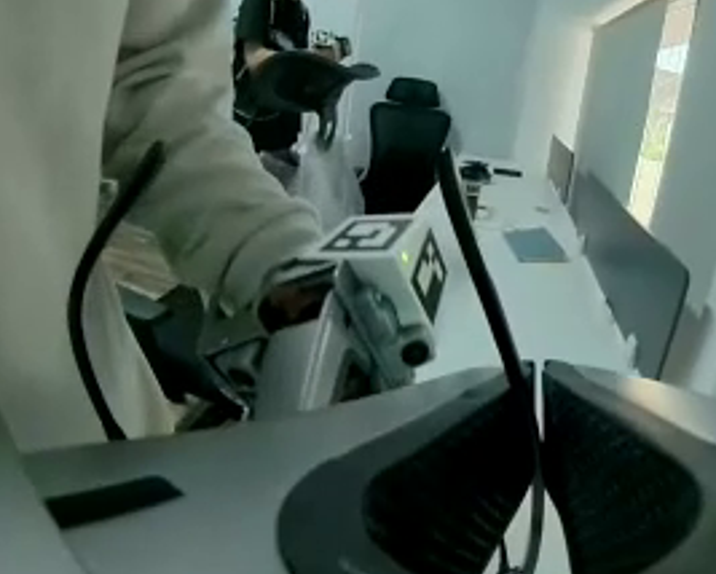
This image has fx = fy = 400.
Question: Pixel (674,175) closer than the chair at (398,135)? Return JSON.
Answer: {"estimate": true}

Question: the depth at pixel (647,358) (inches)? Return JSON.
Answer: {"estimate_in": 23.6}

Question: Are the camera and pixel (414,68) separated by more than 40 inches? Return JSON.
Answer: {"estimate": true}

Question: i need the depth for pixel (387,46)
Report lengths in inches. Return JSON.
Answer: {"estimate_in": 91.2}

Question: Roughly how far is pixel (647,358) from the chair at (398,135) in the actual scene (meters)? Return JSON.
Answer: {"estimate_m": 2.054}

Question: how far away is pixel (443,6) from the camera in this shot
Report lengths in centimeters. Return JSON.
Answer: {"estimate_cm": 208.7}

